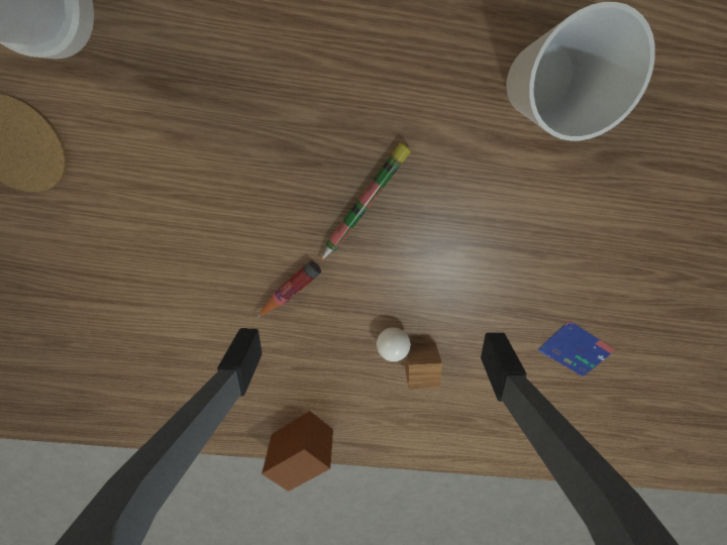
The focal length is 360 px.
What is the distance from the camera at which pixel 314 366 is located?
1.525 feet

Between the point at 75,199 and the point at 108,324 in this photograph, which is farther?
the point at 108,324

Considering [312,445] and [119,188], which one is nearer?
[119,188]

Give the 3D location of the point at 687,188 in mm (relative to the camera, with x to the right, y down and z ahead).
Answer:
(330, -86, 363)

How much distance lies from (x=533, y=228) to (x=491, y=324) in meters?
0.127

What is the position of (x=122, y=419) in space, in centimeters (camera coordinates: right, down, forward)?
(-34.2, 20.8, 50.5)

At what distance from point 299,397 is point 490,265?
0.305m

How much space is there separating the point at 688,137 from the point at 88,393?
75.5 centimetres

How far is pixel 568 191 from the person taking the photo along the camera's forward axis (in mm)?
363

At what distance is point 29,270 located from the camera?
0.396 m

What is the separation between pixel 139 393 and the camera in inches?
18.98

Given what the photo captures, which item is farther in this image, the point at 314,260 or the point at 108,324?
the point at 108,324

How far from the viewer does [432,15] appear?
0.963ft

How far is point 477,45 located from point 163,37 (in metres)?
0.265

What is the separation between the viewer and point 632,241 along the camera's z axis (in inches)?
15.32

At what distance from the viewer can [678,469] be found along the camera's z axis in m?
0.574

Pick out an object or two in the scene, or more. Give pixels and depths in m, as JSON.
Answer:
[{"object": "ball", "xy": [393, 344], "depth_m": 0.405}, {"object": "coaster", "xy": [29, 147], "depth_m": 0.333}, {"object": "marker", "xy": [367, 198], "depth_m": 0.350}, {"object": "cup", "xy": [585, 72], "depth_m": 0.297}, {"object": "card", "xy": [576, 348], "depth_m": 0.456}, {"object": "block", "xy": [423, 366], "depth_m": 0.417}]

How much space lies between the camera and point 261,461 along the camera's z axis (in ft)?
6.124
